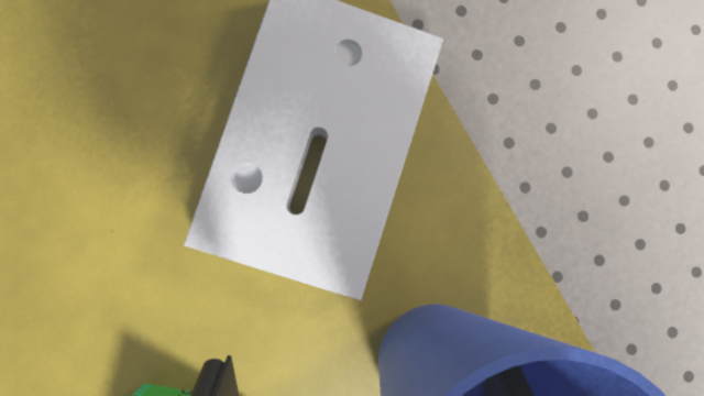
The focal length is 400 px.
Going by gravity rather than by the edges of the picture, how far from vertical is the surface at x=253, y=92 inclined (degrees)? roughly 90 degrees
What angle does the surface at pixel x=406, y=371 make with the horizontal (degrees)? roughly 83 degrees
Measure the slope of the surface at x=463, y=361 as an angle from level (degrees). roughly 83 degrees
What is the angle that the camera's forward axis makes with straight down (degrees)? roughly 5 degrees
